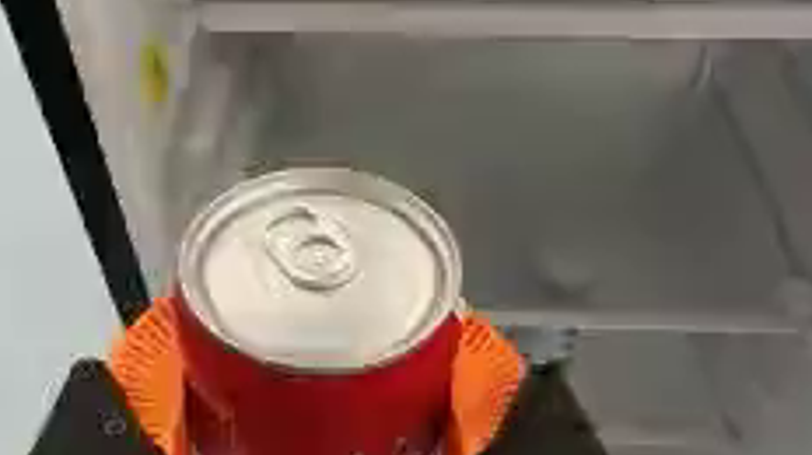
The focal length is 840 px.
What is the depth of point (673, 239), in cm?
63.6
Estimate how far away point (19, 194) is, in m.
1.19
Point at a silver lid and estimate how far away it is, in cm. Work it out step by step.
Position in the image: (320, 271)
Endpoints: (180, 271), (460, 271)
Apparent size = 460 - 180 = 280 px
Physical size ≈ 4.9 cm
Distance from the camera = focal length × physical size / apparent size = 840 × 4.9 / 280 = 14.7 cm
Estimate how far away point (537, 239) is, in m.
0.65
